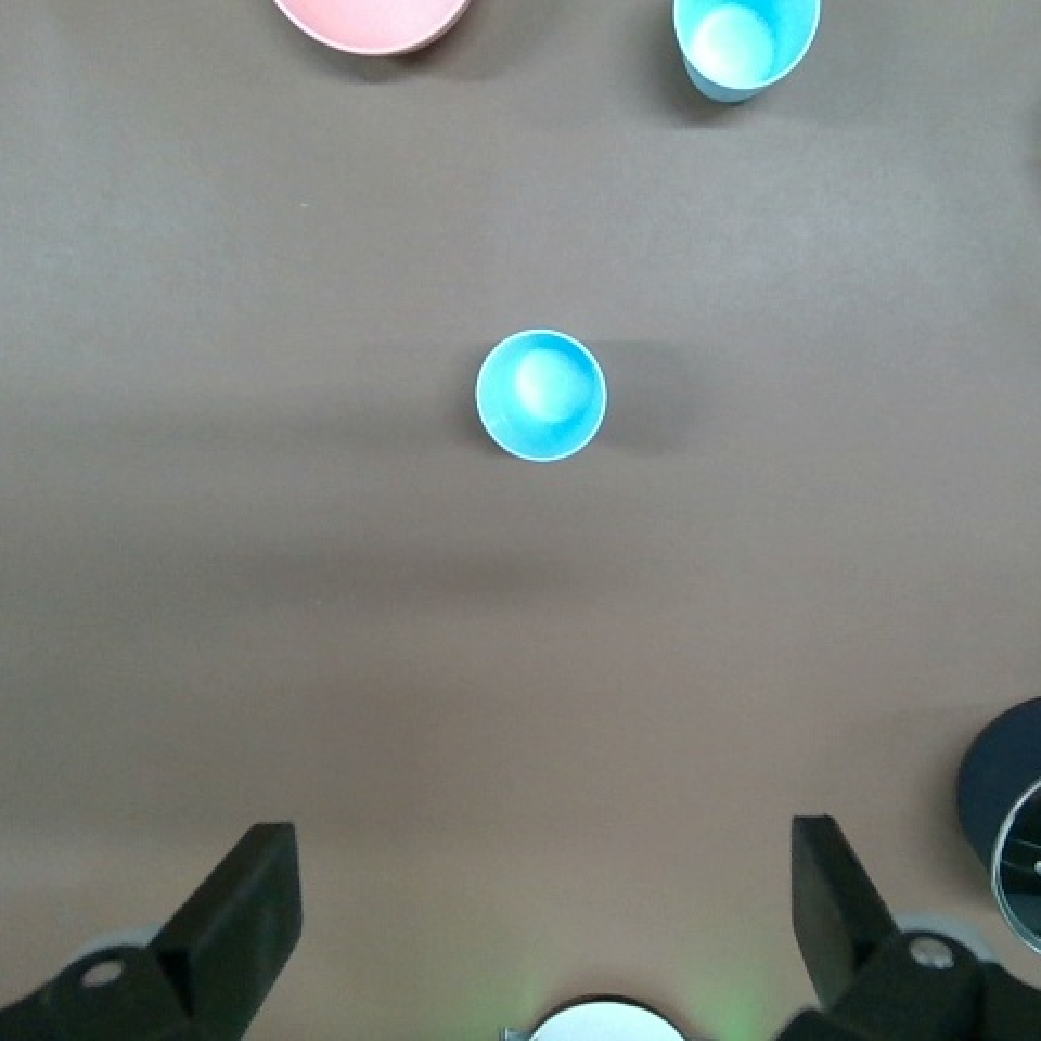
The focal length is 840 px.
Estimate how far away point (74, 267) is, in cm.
56.6
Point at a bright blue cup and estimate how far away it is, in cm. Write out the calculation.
Pixel: (543, 391)
Opposite edges: (542, 330), (542, 460)
Size in pixels = 460 - 330 = 130 px
Physical size ≈ 8.2 cm
Depth = focal length · physical size / size in pixels = 840 · 8.2 / 130 = 53.0 cm
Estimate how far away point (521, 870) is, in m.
0.67
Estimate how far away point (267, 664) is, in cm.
63.6
